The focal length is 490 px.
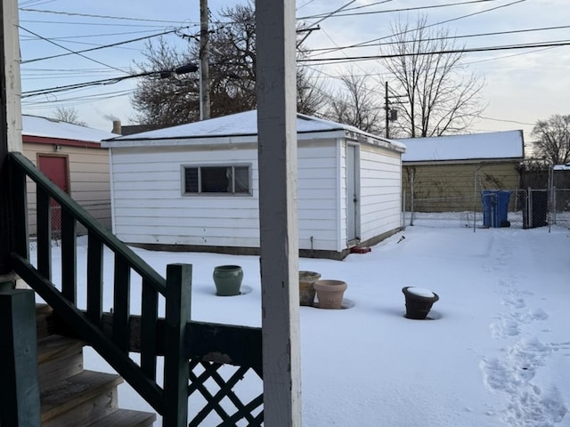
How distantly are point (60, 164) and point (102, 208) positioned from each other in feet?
6.27

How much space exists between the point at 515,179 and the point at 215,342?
70.6 ft

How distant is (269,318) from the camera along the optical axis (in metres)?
1.97

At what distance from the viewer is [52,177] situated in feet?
45.9

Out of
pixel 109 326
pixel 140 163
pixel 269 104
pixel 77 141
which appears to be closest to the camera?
pixel 269 104

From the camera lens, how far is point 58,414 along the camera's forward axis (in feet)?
8.14

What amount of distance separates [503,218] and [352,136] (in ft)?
28.3

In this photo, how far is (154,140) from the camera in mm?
10969

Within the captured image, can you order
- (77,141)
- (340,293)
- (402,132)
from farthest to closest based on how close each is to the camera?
(402,132), (77,141), (340,293)

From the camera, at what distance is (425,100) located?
112 ft

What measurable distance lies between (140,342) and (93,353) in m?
2.58

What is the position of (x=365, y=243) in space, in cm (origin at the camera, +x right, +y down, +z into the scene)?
(187, 69, 1140)

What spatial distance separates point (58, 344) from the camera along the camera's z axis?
111 inches

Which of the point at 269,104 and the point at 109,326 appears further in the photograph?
the point at 109,326

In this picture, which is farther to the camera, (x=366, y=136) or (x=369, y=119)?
(x=369, y=119)

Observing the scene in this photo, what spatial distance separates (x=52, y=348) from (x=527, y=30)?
15.9 metres

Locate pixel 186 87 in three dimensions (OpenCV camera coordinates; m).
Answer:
(-4.67, -5.98, 23.34)

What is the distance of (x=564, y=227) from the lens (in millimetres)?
15688

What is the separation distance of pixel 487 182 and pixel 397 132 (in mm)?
15039

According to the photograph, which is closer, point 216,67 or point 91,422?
point 91,422

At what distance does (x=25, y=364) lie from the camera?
1595 millimetres

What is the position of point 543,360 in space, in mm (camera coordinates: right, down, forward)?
(2291, 1305, 4355)

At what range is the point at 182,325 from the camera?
7.58ft
